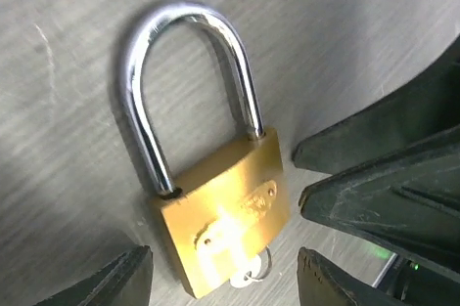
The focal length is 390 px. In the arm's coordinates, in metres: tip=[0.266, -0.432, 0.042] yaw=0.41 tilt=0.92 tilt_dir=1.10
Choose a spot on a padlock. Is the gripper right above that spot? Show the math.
Padlock: at (224, 209)
Going straight down, the gripper lands at: (206, 246)
Offset right in the image ~ 0.010 m
Offset up in the image ~ 0.014 m
Image right, in the arm's axes = (cos(yaw), sin(yaw)) = (cos(0.41), sin(0.41)) = (0.917, 0.399)
Image up, in the arm's axes = (-sin(yaw), cos(yaw)) = (-0.399, 0.917)
Move = offset right * image right + offset up * image up = 0.010 * (0.917, 0.399) + 0.014 * (-0.399, 0.917) = (0.004, 0.017) m
Target = tip + move = (0.266, -0.432) + (0.004, 0.017) = (0.270, -0.415) m
Length of the move = sqrt(0.004**2 + 0.017**2) = 0.017 m
Lined up (within 0.02 m)? 0.017 < 0.02, so yes
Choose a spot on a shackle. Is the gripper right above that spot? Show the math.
Shackle: at (176, 12)
Going straight down, the gripper lands at: (206, 246)
Offset right in the image ~ -0.005 m
Offset up in the image ~ 0.086 m
Image right, in the arm's axes = (cos(yaw), sin(yaw)) = (cos(0.41), sin(0.41)) = (0.917, 0.399)
Image up, in the arm's axes = (-sin(yaw), cos(yaw)) = (-0.399, 0.917)
Move = offset right * image right + offset up * image up = -0.005 * (0.917, 0.399) + 0.086 * (-0.399, 0.917) = (-0.039, 0.077) m
Target = tip + move = (0.266, -0.432) + (-0.039, 0.077) = (0.227, -0.355) m
Length of the move = sqrt((-0.039)**2 + 0.077**2) = 0.086 m
Lined up (within 0.02 m)? 0.086 >= 0.02, so no
